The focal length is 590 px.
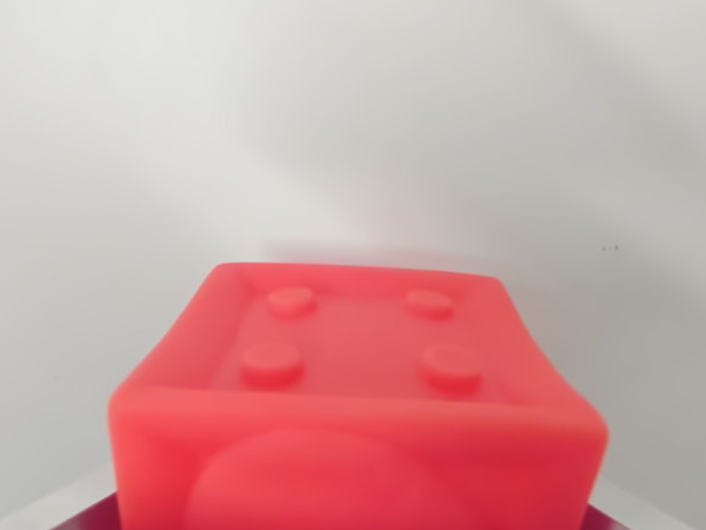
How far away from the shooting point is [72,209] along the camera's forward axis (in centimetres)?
13.4

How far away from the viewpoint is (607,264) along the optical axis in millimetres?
137

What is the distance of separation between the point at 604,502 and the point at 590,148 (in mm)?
77

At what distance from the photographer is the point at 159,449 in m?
0.069

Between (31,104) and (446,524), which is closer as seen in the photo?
(446,524)

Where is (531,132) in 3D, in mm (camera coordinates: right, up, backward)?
(39, 29, -130)

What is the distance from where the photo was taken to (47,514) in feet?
0.266

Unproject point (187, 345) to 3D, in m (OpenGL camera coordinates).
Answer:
(-0.022, -0.011, -0.079)

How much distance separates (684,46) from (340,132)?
7.4cm

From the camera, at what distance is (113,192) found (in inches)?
5.23

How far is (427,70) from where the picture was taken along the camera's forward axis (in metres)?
0.127

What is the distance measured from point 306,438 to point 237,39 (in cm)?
9.0

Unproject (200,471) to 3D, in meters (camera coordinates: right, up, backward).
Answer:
(-0.018, -0.024, -0.070)

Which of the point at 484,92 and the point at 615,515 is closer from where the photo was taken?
the point at 615,515

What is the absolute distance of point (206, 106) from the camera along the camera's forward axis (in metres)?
0.128

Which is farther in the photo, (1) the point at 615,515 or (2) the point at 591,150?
(2) the point at 591,150

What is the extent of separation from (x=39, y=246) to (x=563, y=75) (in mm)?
121

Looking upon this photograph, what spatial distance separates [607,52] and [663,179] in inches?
1.20

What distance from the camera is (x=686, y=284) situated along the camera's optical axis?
0.455 ft

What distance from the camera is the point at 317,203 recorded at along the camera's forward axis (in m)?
0.134
